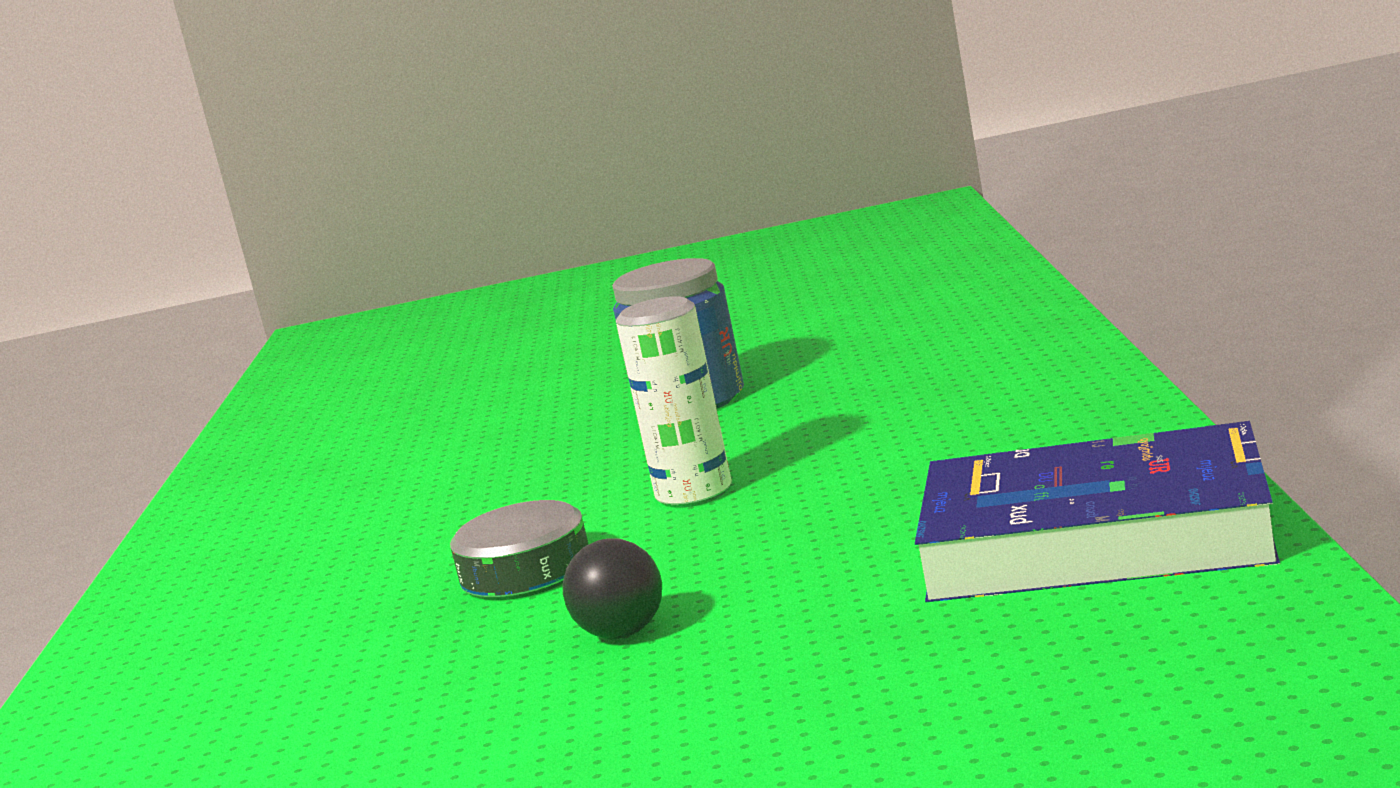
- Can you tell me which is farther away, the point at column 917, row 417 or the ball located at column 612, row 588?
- The point at column 917, row 417
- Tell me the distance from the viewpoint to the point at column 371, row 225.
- 2.043 m
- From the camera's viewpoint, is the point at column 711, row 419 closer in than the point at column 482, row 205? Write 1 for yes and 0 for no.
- 1
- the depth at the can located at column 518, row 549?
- 1.148 m
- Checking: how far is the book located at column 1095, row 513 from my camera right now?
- 1.011 m
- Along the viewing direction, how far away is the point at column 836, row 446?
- 1.313 m
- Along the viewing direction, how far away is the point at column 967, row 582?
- 1.025 m
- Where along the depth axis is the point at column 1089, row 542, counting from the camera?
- 1.005 m
